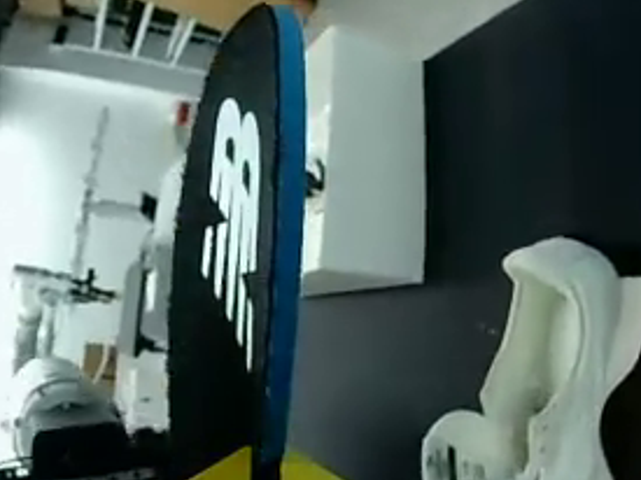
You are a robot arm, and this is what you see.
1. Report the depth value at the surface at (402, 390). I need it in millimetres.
572 mm
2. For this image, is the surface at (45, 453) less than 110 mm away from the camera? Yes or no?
No
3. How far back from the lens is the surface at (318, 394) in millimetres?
748 mm
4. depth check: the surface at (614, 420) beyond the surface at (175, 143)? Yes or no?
No
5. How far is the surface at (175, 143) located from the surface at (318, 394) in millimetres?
4450 mm
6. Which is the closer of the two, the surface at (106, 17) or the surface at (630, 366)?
The surface at (630, 366)
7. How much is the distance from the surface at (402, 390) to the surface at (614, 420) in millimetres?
288 mm
